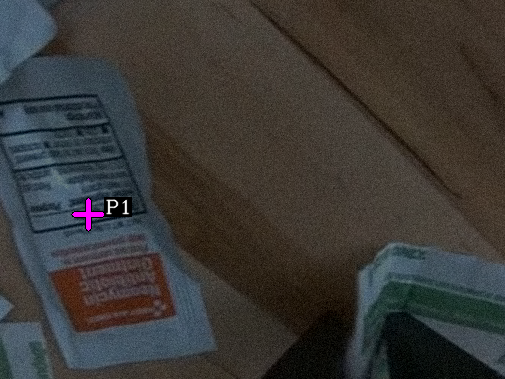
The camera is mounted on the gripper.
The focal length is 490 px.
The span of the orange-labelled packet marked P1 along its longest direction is 4.6 cm.
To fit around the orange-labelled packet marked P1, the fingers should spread 2.0 cm.
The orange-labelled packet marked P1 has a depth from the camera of 6.7 cm.
